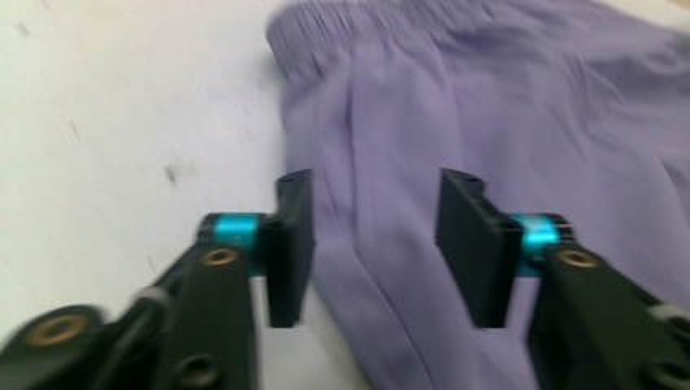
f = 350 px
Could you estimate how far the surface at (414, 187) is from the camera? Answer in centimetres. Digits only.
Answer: 16.7
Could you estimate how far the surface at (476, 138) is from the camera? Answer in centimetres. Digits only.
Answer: 19.6
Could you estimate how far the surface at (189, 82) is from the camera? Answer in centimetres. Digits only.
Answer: 19.8
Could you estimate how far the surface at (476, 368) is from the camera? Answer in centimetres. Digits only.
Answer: 10.6
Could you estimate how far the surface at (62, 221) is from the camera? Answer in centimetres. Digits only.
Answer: 14.0
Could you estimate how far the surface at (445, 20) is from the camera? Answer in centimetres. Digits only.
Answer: 26.2
